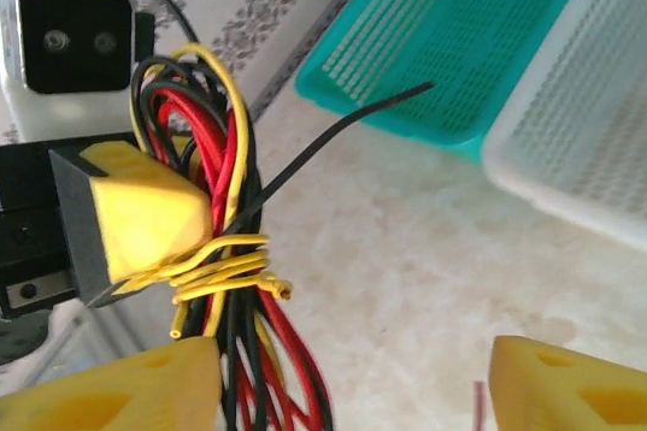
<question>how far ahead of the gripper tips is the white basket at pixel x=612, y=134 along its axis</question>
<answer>346 mm or so.</answer>
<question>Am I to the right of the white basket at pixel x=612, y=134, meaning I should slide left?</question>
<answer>No</answer>
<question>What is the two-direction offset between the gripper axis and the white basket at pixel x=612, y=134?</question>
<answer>Move 245 mm right and 80 mm down.</answer>
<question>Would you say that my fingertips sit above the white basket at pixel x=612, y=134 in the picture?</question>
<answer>No.</answer>
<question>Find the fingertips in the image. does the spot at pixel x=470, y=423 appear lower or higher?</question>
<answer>In the image, the spot at pixel x=470, y=423 appears lower than the fingertips.</answer>
